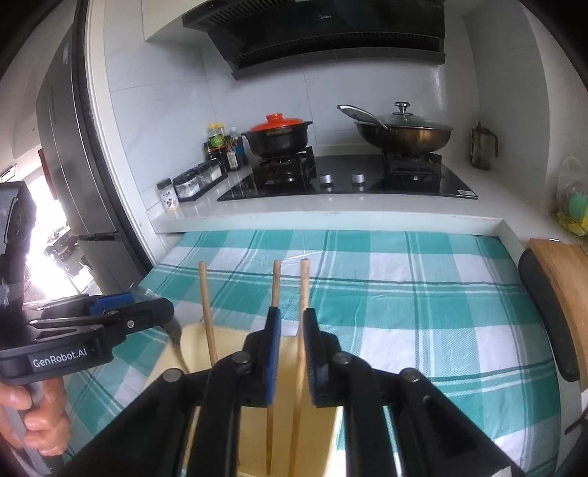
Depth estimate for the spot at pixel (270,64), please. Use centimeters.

67.0 centimeters

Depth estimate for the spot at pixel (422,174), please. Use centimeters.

54.9 centimeters

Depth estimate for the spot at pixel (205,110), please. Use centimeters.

87.1 centimeters

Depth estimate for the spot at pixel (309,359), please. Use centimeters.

8.0 centimeters

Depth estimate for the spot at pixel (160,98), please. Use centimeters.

61.1 centimeters

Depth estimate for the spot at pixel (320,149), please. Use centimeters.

93.5 centimeters

